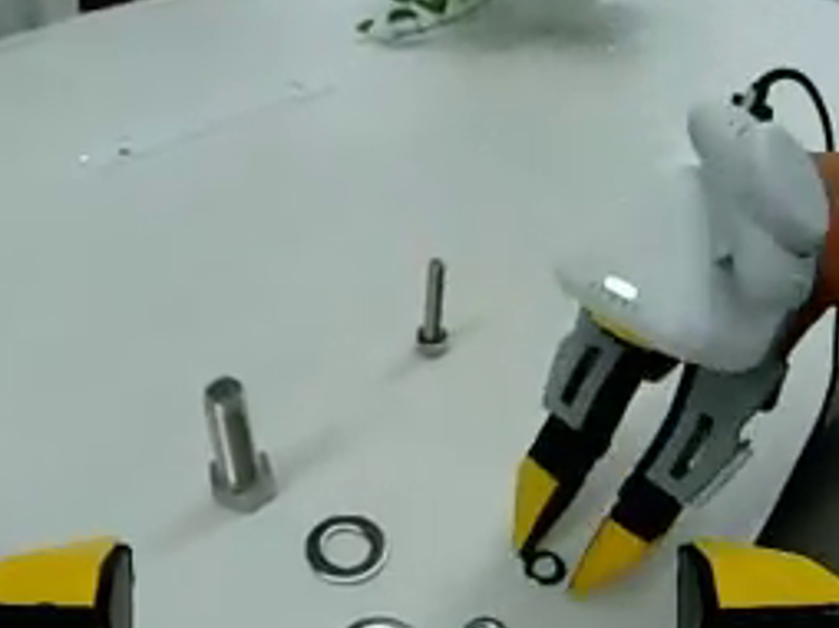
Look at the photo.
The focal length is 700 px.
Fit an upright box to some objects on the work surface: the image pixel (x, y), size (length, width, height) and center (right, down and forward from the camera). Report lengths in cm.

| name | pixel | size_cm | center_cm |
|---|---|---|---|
| small metal bolt | [242, 477] | [2.7, 1.6, 6.6] | [-7.9, 6.2, 29.4] |

